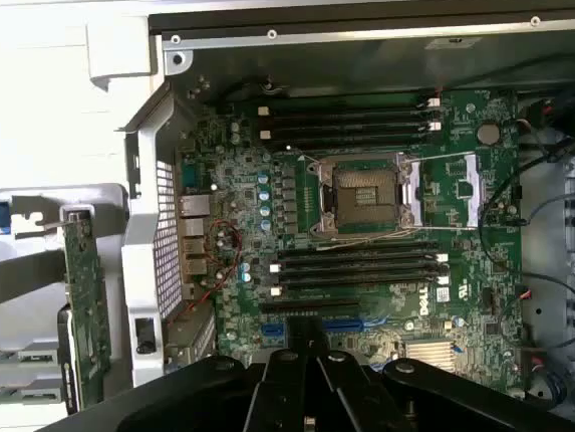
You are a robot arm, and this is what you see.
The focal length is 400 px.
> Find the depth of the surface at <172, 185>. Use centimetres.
The depth is 30.9 cm.
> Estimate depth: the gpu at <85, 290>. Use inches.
Looks like 12.2 in.
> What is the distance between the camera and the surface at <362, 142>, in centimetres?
Roughly 35.7 cm.
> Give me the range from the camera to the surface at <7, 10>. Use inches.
14.2 in, roughly.
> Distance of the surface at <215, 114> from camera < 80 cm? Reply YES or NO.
YES
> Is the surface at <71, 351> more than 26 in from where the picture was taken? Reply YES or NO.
NO
